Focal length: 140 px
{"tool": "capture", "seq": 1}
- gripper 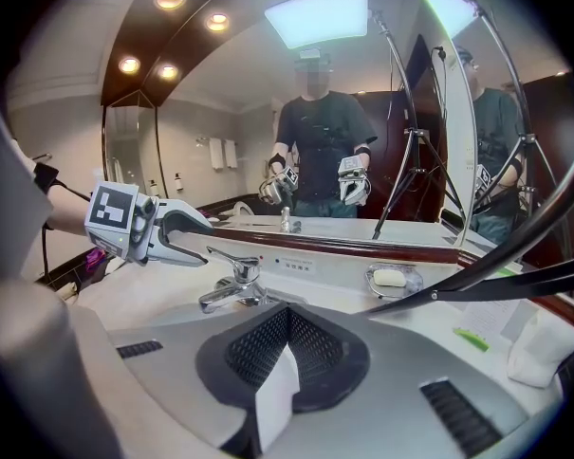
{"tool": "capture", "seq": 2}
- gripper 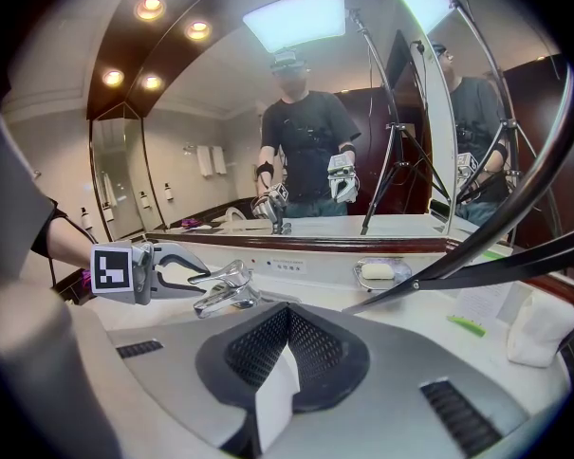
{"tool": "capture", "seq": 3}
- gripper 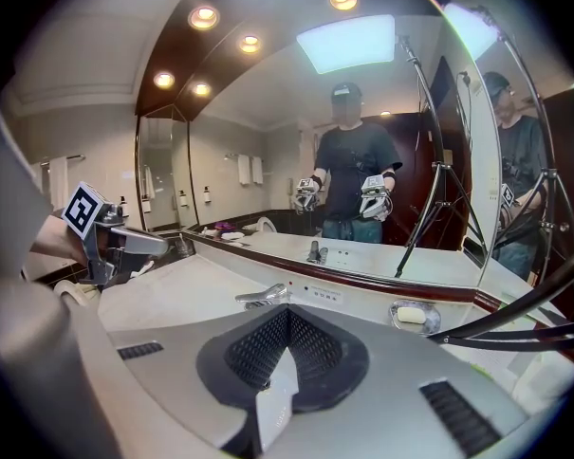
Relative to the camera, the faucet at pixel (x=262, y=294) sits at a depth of 29.2 centimeters.
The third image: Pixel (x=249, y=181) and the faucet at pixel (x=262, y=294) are 165.9 centimeters apart.
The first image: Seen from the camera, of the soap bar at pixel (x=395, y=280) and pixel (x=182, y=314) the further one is pixel (x=182, y=314).
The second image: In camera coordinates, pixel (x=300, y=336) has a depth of 8.3 centimeters.
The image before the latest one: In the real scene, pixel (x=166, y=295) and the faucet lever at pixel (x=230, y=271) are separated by 12.8 centimeters, point to point.
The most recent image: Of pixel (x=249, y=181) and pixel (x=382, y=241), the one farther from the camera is pixel (x=249, y=181).
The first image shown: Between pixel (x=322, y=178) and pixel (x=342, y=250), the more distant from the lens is pixel (x=322, y=178).
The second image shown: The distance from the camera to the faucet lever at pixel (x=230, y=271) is 27.8 centimeters.
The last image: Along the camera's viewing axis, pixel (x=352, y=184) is 77.4 centimeters out.
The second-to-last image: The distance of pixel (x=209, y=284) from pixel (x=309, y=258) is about 32.8 centimeters.
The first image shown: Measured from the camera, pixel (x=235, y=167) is 171.8 centimeters away.
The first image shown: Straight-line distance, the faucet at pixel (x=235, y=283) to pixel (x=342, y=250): 23.4 centimeters.
